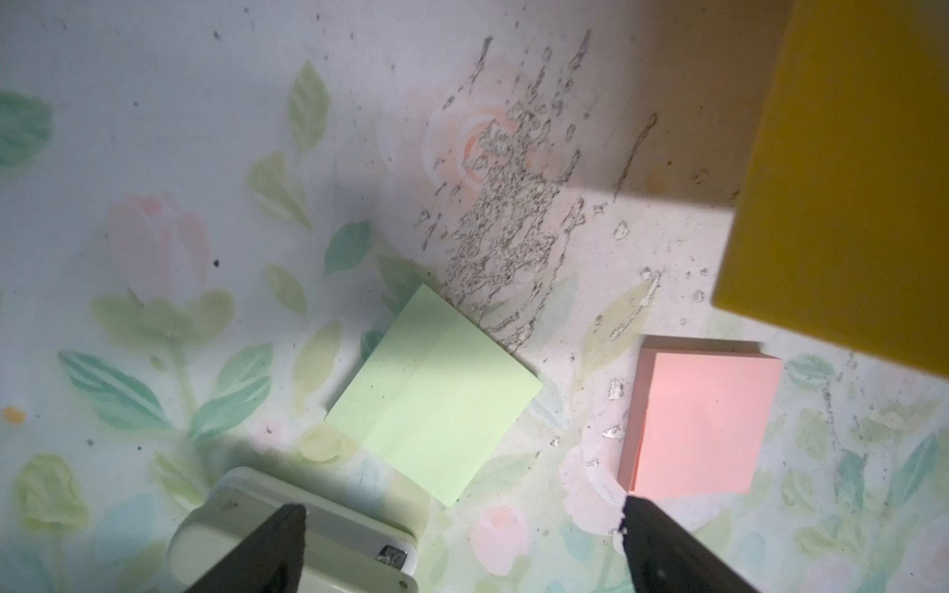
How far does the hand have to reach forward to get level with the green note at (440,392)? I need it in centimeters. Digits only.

6.6

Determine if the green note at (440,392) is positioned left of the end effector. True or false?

true

